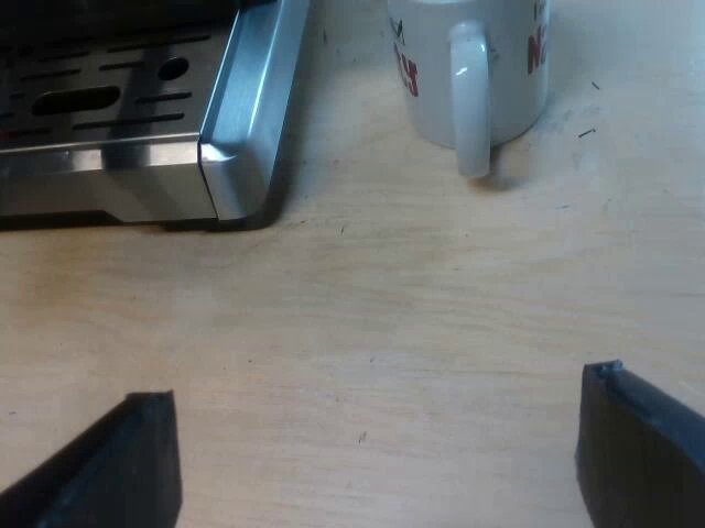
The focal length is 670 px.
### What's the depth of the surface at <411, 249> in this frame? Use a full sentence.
In this image, the depth of the surface at <411, 249> is roughly 34.5 centimetres.

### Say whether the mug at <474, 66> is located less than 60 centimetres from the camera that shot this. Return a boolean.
True

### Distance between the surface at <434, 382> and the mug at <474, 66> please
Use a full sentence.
Between the surface at <434, 382> and the mug at <474, 66>, the distance is 14.1 centimetres.

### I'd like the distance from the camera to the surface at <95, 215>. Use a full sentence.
Looking through the camera, the surface at <95, 215> is about 40.8 centimetres away.

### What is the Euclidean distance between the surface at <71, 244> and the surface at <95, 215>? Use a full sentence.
As the crow flies, the surface at <71, 244> to the surface at <95, 215> is 2.3 centimetres.

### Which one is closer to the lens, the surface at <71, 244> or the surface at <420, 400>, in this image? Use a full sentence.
Checking the surface at <71, 244> against the surface at <420, 400>, the one with less depth is the surface at <420, 400>.

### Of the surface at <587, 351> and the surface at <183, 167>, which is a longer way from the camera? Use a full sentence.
In this photo, of the surface at <587, 351> and the surface at <183, 167>, the more distant one is the surface at <183, 167>.

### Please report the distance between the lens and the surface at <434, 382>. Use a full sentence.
In this image, the depth of the surface at <434, 382> is roughly 30.2 centimetres.

